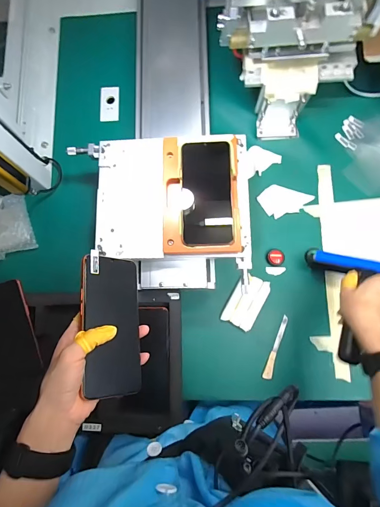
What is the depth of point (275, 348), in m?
0.555
